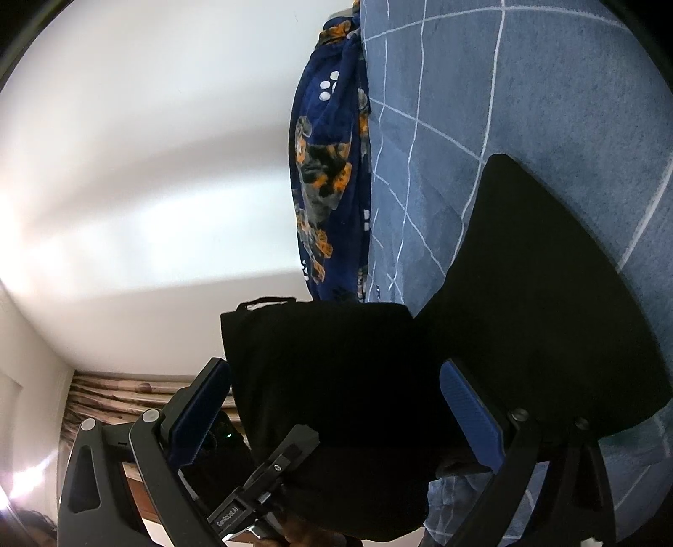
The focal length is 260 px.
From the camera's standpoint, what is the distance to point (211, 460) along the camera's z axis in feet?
0.566

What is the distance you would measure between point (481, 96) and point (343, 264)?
1.640 feet

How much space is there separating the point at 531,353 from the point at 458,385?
2.36 inches

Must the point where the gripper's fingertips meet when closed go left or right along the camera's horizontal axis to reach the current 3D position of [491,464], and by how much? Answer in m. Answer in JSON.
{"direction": "right", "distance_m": 0.048}

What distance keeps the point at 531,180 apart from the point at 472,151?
0.255ft

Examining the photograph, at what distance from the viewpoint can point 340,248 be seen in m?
0.580

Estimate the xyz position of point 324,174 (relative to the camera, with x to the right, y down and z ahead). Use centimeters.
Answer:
(-2.0, -21.7, 47.7)

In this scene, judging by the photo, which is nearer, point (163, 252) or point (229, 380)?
point (229, 380)

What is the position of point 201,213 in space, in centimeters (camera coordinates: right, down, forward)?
(-39.7, -21.3, 67.3)

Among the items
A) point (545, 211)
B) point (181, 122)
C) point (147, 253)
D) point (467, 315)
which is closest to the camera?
point (545, 211)

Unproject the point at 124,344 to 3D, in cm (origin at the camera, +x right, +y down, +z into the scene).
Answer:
(-119.2, 33.5, 107.5)

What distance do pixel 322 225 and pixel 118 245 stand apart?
76.0 cm

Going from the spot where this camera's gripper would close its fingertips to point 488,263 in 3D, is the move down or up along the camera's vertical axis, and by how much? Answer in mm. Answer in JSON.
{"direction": "up", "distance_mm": 50}

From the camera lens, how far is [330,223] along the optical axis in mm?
543

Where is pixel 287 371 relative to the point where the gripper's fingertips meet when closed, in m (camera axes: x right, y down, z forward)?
(-0.032, 0.020, 0.032)

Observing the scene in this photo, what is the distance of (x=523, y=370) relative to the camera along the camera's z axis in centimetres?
11.4

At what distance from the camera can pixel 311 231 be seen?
0.629 meters

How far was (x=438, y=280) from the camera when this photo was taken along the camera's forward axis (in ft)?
0.853

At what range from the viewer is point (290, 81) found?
0.458 meters

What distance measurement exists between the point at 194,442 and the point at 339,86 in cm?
52.3

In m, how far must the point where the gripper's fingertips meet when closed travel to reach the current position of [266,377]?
0.060

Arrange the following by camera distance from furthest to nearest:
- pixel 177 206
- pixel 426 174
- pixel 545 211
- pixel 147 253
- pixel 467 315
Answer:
pixel 147 253
pixel 177 206
pixel 426 174
pixel 467 315
pixel 545 211

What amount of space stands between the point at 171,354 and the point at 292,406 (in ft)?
4.494

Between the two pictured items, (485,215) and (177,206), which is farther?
(177,206)

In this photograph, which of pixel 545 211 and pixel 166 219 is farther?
pixel 166 219

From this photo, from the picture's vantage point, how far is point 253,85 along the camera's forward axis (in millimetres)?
450

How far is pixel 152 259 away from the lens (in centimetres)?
75.1
